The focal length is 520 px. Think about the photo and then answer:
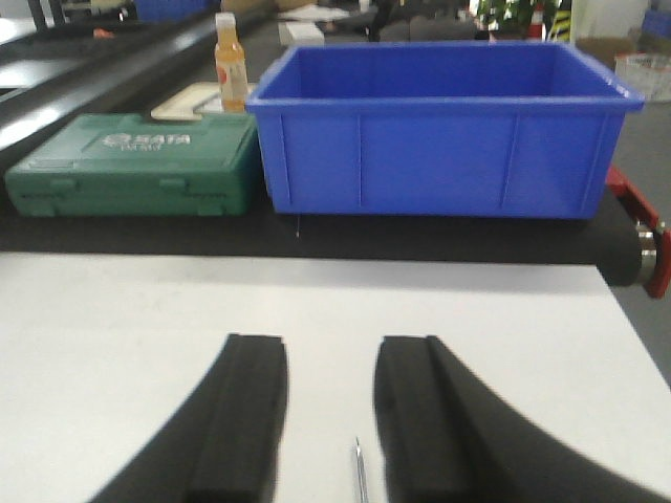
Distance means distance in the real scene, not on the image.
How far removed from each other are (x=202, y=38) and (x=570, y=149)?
4.001 ft

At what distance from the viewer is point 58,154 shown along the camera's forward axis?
0.773m

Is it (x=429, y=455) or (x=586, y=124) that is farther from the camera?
(x=586, y=124)

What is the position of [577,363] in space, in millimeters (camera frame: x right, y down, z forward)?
(244, 130, 529)

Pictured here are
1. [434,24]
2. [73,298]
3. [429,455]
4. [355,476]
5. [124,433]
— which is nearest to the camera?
[429,455]

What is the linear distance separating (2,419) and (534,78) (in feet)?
2.905

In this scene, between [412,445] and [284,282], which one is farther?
[284,282]

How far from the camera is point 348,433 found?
467mm

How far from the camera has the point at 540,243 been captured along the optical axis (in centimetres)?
68.0

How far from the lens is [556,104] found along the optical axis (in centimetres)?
59.6

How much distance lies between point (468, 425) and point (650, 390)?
0.512 m

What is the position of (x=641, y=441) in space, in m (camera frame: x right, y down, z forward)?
(0.262, 0.178, 0.449)

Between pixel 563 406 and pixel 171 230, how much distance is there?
538 mm

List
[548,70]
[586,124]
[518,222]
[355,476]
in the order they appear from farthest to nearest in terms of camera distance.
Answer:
[548,70] → [518,222] → [586,124] → [355,476]

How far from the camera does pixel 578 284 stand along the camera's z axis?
638 mm

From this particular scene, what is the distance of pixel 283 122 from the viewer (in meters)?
0.658

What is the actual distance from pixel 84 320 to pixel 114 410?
16.0cm

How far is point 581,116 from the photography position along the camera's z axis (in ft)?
1.999

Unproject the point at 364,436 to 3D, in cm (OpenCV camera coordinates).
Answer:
(2.5, 18.0, 46.4)

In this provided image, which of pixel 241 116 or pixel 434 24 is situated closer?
pixel 241 116

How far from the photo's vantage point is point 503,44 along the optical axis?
2.894ft

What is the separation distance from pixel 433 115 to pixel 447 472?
0.590m

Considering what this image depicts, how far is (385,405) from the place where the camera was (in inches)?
3.82
